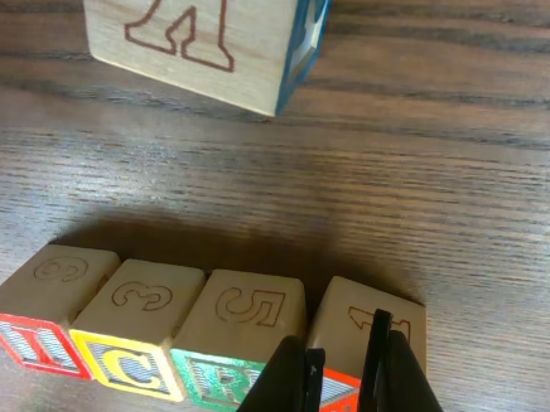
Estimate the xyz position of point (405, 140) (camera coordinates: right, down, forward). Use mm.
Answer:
(30, -15, 90)

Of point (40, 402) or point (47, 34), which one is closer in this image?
point (47, 34)

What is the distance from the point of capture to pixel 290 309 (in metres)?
0.116

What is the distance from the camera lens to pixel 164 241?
0.134 meters

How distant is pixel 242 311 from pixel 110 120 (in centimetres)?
6.3

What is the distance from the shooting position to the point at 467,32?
0.074m

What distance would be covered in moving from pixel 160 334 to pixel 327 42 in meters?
0.087

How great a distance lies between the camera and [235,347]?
0.109 meters

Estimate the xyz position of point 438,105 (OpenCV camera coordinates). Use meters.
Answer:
(0.035, -0.021, 0.084)

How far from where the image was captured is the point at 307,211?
0.362 ft

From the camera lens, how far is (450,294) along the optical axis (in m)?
0.113

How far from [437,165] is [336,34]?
0.037 m

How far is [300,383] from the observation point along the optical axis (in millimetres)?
68

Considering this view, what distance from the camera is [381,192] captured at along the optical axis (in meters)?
0.100

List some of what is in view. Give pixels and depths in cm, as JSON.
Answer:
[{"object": "loose cube", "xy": [206, 40], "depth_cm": 5.9}]

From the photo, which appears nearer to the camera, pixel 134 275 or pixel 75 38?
pixel 75 38

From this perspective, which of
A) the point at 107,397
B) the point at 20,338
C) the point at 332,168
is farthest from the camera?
the point at 107,397

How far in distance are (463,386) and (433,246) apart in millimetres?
65
